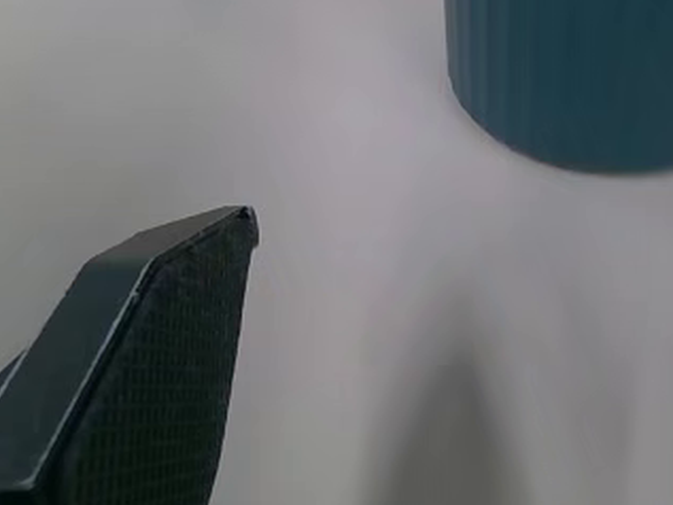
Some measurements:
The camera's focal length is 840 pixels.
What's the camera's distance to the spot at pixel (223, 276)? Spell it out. ninety-three millimetres
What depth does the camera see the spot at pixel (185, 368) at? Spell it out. eighty-one millimetres
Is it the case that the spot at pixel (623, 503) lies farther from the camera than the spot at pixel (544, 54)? no
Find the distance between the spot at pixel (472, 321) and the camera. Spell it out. one hundred forty-nine millimetres
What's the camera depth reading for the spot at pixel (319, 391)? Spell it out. one hundred forty-three millimetres
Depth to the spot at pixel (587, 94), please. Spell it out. one hundred fifty-six millimetres
